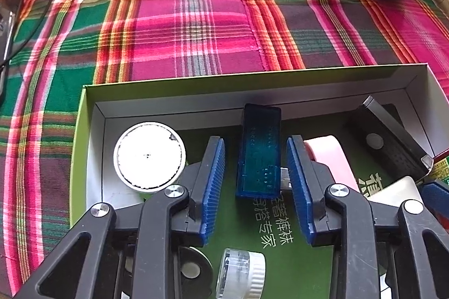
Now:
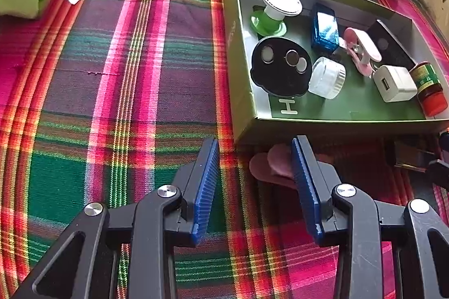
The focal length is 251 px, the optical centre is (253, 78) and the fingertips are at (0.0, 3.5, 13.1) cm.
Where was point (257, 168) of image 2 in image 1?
out of view
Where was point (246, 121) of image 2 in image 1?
out of view
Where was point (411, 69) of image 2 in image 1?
[422, 177]
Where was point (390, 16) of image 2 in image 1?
[390, 72]
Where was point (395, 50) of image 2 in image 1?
[394, 149]
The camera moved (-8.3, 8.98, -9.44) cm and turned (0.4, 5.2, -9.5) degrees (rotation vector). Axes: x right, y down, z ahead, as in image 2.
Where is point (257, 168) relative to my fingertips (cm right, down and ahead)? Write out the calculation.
In image 1: out of view, so can't triangulate
Depth ~ 13.2 cm
Right of the camera ~ 0.2 cm
Down from the camera ~ 4.9 cm
From the fingertips = (right, down, depth) - fingertips = (0.2, 4.9, 13.2) - (0.0, 3.5, 13.1) = (0.2, 1.4, 0.1) cm
Between the fingers? maybe
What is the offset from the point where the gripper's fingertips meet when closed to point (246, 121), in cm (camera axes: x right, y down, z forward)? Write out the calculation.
In image 1: out of view, so can't triangulate
Depth ~ 12.5 cm
Right of the camera = (x - centre x) * depth / focal length = (246 - 253) * 12.5 / 251 = -0.3 cm
Down from the camera = (y - centre y) * depth / focal length = (121 - 78) * 12.5 / 251 = 2.1 cm
From the fingertips = (right, down, depth) - fingertips = (-0.3, 2.1, 12.5) - (0.0, 3.5, 13.1) = (-0.3, -1.4, -0.6) cm
Between the fingers? maybe
